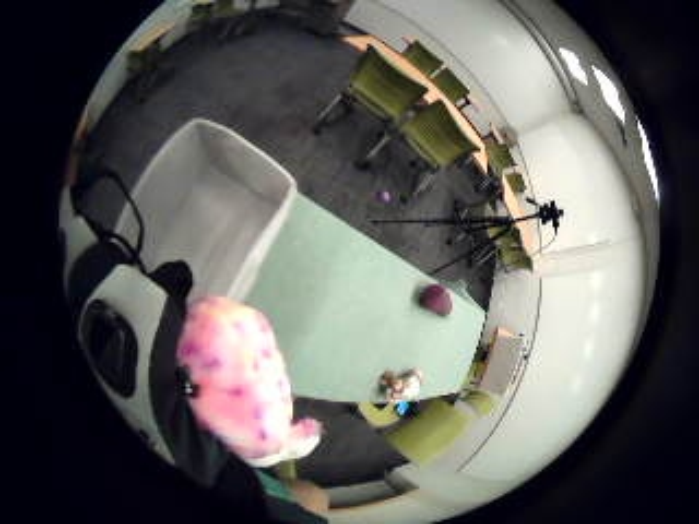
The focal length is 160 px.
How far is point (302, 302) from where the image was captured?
35.2cm

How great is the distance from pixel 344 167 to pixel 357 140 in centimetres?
39.1

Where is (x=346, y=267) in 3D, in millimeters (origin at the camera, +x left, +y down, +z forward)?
(22, 38, 408)

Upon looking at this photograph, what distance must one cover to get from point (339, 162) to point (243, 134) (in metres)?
0.852

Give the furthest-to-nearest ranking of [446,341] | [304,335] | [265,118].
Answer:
[265,118], [446,341], [304,335]

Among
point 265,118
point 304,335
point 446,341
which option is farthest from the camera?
point 265,118

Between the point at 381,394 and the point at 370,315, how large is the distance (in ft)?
0.852

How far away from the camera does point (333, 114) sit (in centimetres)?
136.7

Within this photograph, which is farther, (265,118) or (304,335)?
(265,118)

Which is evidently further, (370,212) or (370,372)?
(370,212)

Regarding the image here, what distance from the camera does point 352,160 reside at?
136.6 cm

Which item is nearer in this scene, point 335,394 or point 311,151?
point 335,394

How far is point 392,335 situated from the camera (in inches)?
17.22

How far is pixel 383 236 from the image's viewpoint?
137.2 centimetres

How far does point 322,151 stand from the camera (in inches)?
49.26

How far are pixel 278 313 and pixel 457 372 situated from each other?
81.4 cm

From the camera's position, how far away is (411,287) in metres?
0.482

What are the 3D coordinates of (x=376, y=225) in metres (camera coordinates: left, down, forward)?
(-0.183, -0.221, 1.364)

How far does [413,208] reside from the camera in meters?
1.562

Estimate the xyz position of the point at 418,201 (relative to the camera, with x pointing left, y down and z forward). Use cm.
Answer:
(-65.9, -52.6, 160.9)

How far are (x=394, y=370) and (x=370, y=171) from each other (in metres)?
1.502

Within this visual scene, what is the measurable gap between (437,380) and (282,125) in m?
1.970

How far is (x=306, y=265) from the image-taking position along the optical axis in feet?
1.208
